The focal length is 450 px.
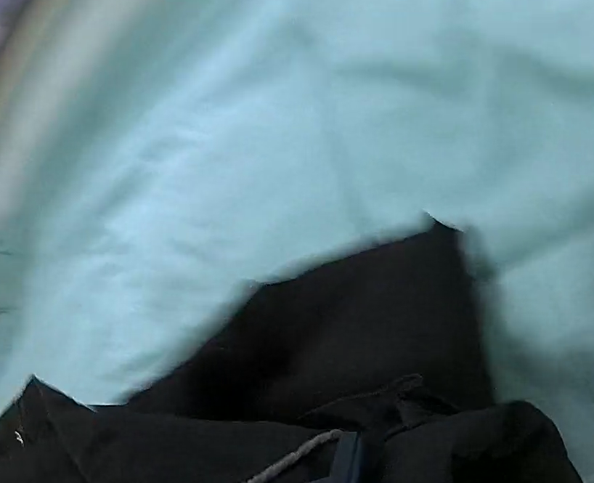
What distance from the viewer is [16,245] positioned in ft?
3.206

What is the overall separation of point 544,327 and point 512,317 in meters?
0.019

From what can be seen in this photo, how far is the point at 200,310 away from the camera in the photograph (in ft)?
1.334

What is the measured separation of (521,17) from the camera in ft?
0.957

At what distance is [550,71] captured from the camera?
10.36 inches

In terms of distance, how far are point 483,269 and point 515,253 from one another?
0.81 inches

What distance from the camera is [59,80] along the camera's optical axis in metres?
0.787

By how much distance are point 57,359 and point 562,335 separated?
0.712m

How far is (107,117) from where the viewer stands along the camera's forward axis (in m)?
0.804

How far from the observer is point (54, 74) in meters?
0.771

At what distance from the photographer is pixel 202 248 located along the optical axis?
0.442 metres

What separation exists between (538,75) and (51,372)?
76.4 centimetres

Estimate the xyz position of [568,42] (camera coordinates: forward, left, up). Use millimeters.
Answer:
(258, -177, 153)

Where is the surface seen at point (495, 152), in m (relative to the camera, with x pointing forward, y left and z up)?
(0.268, -0.123, 0.061)

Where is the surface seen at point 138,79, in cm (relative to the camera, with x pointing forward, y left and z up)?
(76.6, 30.1, 30.5)

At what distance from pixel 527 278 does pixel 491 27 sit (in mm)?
218

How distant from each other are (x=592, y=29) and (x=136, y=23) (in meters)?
0.757

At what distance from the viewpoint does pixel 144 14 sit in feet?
2.416
